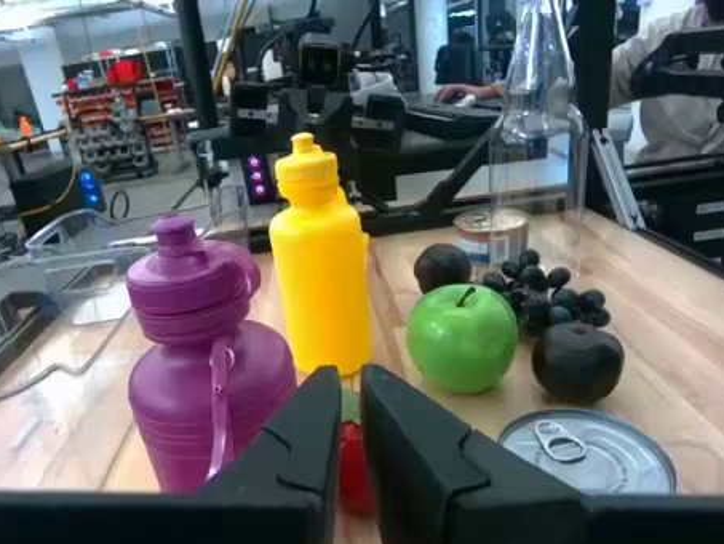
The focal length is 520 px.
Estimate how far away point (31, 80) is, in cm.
471.5
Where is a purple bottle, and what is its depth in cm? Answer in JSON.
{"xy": [206, 376], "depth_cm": 19.7}
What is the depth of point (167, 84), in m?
4.82
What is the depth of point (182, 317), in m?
0.19
